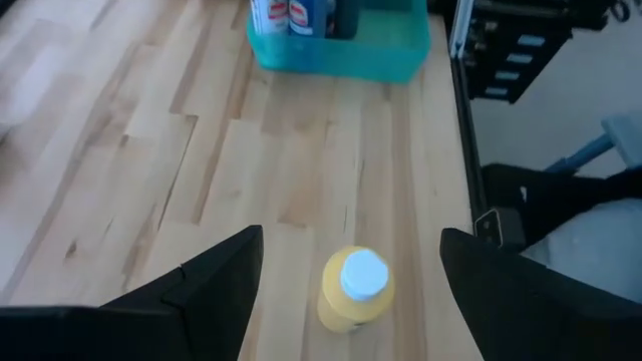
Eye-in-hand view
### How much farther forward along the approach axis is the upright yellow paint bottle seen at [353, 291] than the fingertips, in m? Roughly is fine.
The forward distance from the fingertips along the gripper's pointing direction to the upright yellow paint bottle seen at [353, 291] is 0.06 metres.

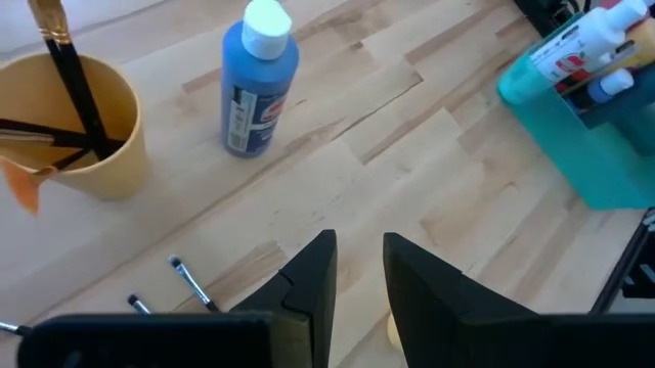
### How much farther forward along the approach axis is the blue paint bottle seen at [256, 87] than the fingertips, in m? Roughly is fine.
The forward distance from the fingertips along the gripper's pointing direction to the blue paint bottle seen at [256, 87] is 0.13 metres.

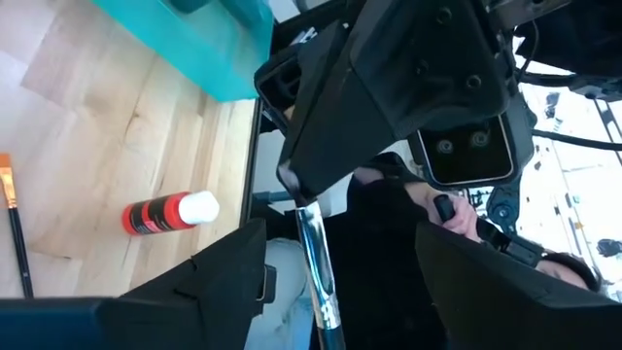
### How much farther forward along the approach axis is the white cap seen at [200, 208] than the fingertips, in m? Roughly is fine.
The forward distance from the fingertips along the gripper's pointing direction to the white cap seen at [200, 208] is 0.14 metres.

